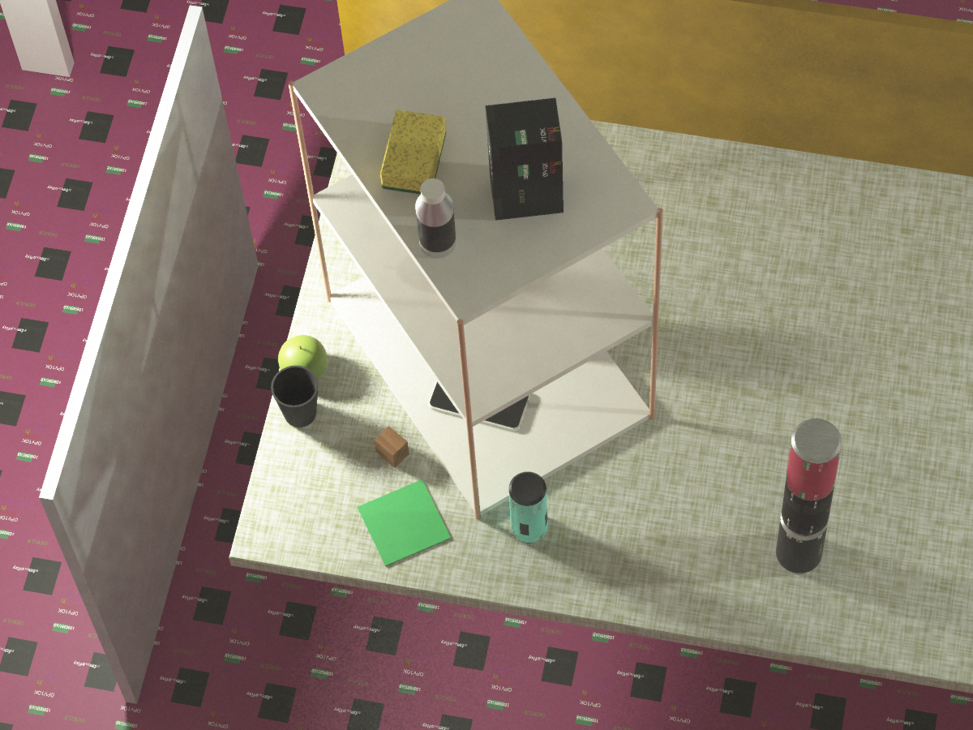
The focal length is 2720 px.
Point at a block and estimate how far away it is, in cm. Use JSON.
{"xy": [392, 446], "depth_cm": 394.9}
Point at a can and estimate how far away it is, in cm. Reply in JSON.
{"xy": [528, 507], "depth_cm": 380.3}
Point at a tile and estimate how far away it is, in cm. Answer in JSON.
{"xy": [404, 522], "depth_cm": 393.3}
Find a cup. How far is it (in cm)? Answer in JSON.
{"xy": [296, 394], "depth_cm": 402.3}
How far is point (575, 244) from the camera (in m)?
3.469
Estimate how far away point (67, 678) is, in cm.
456.5
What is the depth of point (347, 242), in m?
3.814
